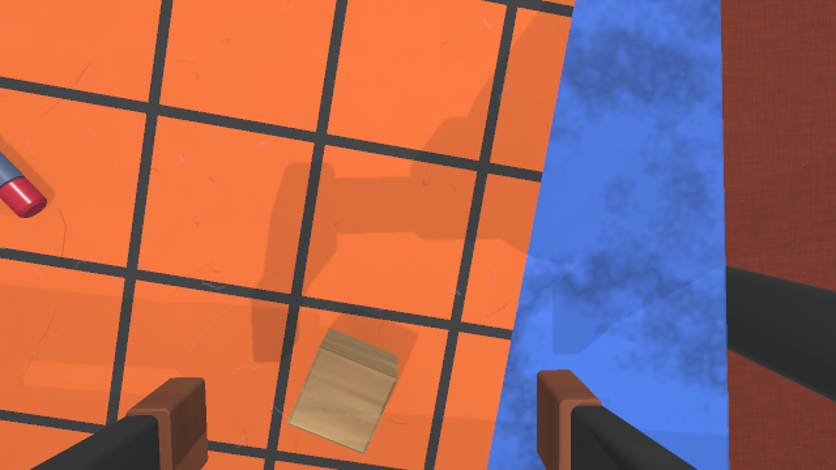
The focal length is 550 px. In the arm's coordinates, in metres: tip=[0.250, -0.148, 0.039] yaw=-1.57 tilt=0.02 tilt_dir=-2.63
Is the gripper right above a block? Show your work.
Block: pixel (345, 391)
Spot straight below the gripper: (375, 389)
Gap right in the image: about -0.009 m
Gap up in the image: about -0.001 m
Image right, in the arm's axes = (cos(yaw), sin(yaw)) = (cos(-1.57), sin(-1.57)) = (0.001, -1.000)
Image up, in the arm's axes = (-sin(yaw), cos(yaw)) = (1.000, 0.001)
Move = gap right * image right + gap up * image up = -0.009 * (0.001, -1.000) + (-0.001) * (1.000, 0.001) = (-0.001, 0.009) m
New position = tip + move = (0.250, -0.148) + (-0.001, 0.009) = (0.249, -0.139) m
Length of the move = sqrt((-0.001)^2 + 0.009^2) = 0.009 m
Lined up (within 0.02 m)? 0.009 < 0.02, so yes
